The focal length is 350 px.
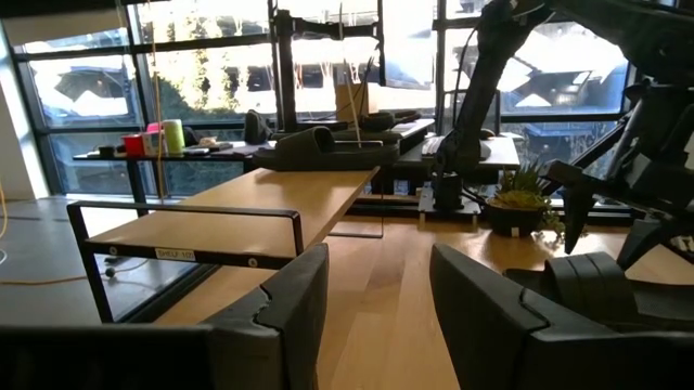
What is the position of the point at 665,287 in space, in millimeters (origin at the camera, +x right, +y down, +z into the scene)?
(423, 120, 467)

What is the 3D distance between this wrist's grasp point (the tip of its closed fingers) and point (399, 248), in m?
0.525

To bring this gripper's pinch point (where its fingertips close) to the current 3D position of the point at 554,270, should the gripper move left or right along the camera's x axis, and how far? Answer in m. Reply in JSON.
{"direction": "right", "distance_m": 0.209}

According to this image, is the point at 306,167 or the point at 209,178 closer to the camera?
the point at 306,167

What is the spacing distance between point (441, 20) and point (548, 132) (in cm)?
113.9

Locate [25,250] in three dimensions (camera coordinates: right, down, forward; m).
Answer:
(-2.487, 0.401, 2.662)

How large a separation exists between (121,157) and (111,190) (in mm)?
1719

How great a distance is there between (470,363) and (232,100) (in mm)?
3303

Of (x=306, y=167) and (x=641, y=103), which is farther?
(x=306, y=167)

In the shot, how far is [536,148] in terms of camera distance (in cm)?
263.6

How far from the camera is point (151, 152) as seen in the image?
2.177 m

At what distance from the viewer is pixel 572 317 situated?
6.2 centimetres

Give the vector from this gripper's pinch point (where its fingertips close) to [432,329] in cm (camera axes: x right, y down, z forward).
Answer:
(8.4, 13.2, 29.3)

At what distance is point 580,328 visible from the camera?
0.188 feet

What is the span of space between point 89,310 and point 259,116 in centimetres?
167.5

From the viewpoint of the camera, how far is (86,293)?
2090 mm

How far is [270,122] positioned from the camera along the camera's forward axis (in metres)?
3.005

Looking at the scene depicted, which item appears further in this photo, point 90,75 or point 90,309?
point 90,75

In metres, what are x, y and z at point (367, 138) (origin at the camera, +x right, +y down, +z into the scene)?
(0.050, -0.177, 1.032)

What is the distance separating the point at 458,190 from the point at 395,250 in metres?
0.223

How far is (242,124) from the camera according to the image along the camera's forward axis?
3.099 metres

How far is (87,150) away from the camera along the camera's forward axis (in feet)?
11.592

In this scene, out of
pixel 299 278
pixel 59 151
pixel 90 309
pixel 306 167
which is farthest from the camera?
pixel 59 151

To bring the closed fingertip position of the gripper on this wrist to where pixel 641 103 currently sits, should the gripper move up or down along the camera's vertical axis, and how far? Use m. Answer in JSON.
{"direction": "up", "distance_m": 0.125}

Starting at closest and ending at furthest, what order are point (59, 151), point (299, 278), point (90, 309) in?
1. point (299, 278)
2. point (90, 309)
3. point (59, 151)

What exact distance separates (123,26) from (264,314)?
385.4 cm

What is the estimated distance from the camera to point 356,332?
1.325 ft
